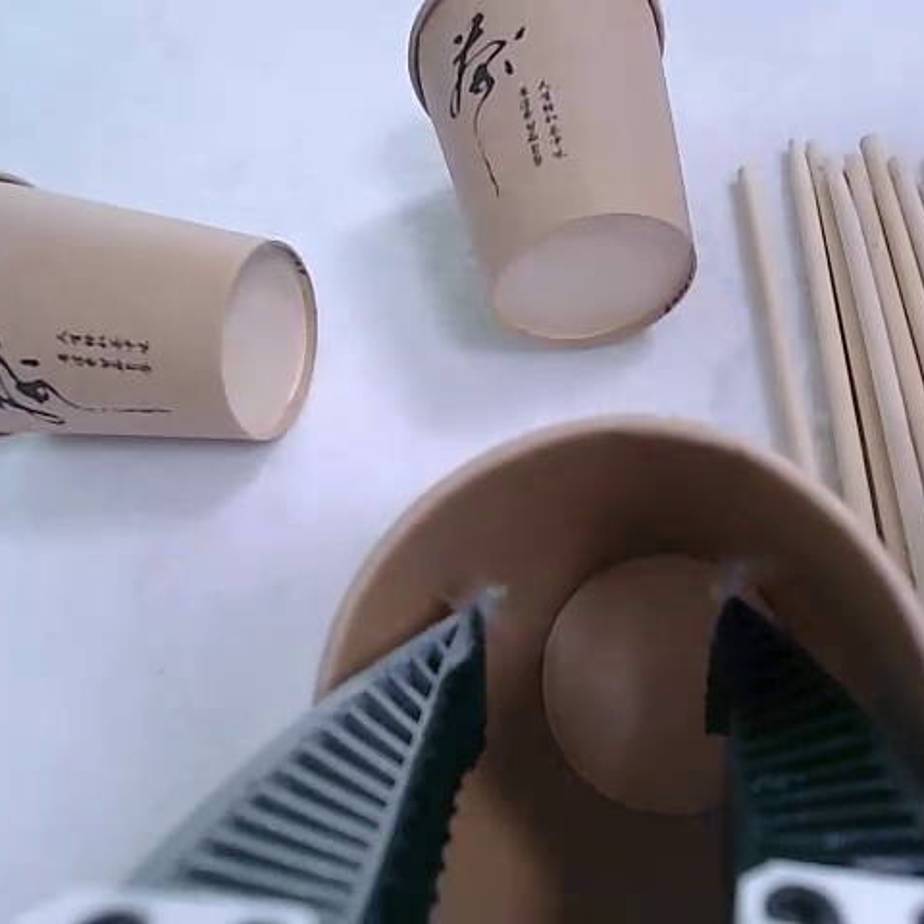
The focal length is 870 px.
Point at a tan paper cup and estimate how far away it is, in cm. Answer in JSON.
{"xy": [74, 316], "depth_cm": 20.9}
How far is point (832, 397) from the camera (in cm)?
21.3
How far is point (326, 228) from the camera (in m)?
0.293
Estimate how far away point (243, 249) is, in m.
0.217
